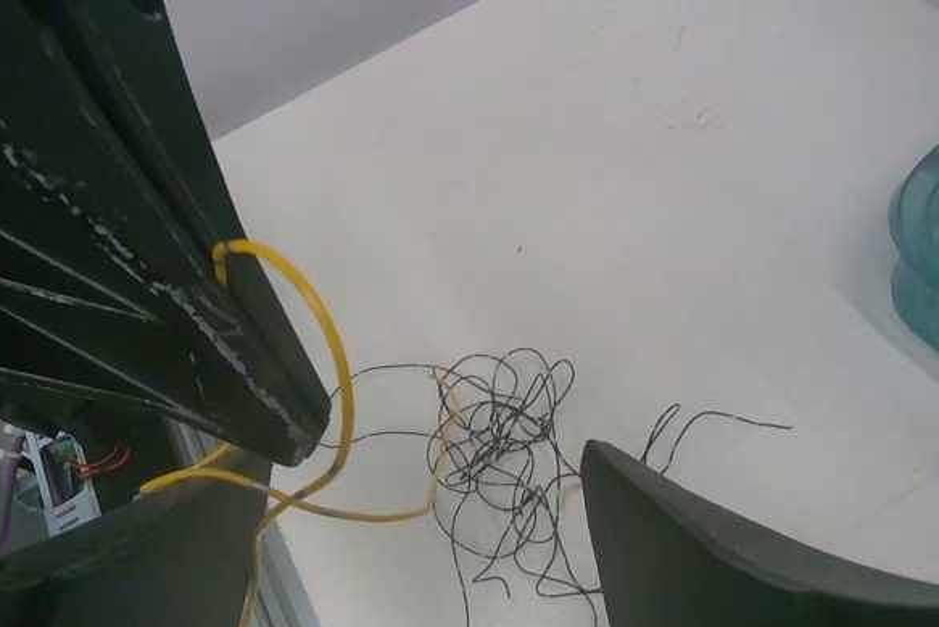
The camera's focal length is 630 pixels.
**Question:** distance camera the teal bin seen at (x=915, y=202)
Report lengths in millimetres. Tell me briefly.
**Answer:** 397 mm.

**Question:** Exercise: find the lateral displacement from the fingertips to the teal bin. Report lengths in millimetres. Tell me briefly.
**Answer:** 307 mm right or so.

